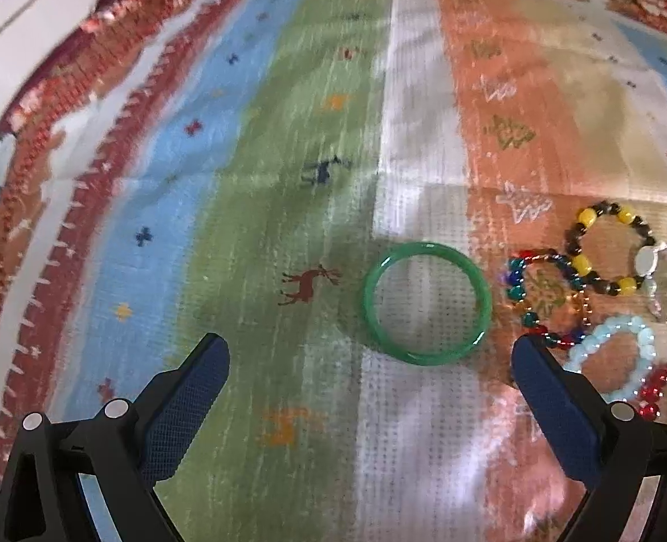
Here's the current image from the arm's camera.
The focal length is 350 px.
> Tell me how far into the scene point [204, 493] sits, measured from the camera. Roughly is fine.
16 cm.
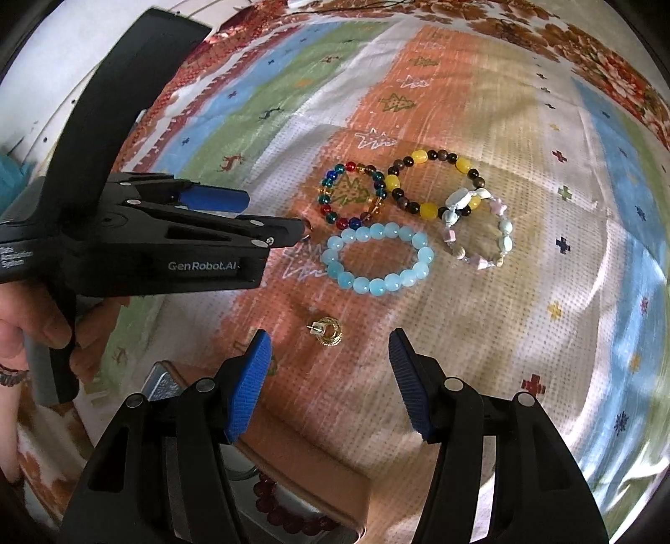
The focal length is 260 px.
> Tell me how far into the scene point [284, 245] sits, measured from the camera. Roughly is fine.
15 cm.
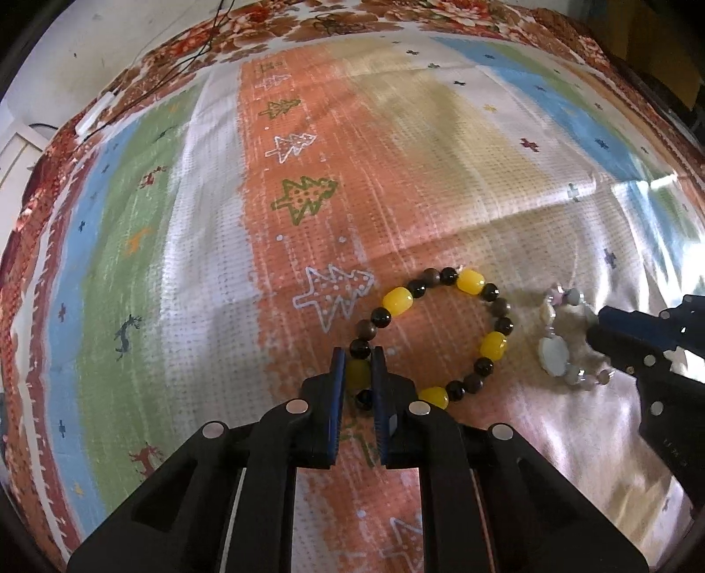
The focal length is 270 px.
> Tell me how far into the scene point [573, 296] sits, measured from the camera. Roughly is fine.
12 cm.
